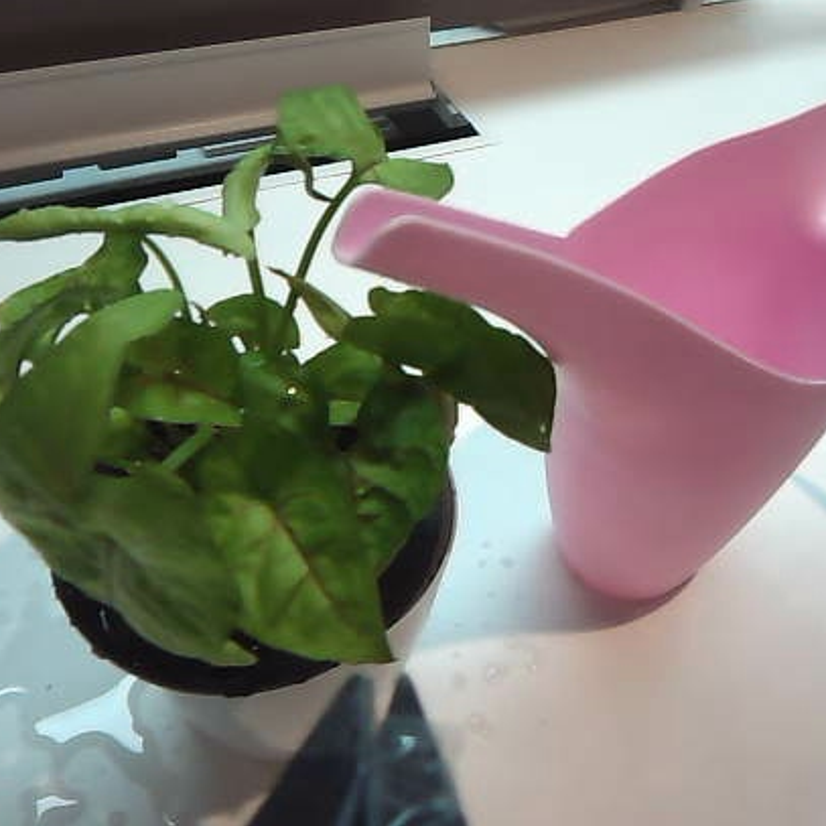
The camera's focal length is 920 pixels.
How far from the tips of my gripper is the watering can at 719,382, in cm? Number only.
22.3
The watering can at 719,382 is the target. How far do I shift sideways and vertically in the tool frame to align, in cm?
right: 8.7, then down: 7.6
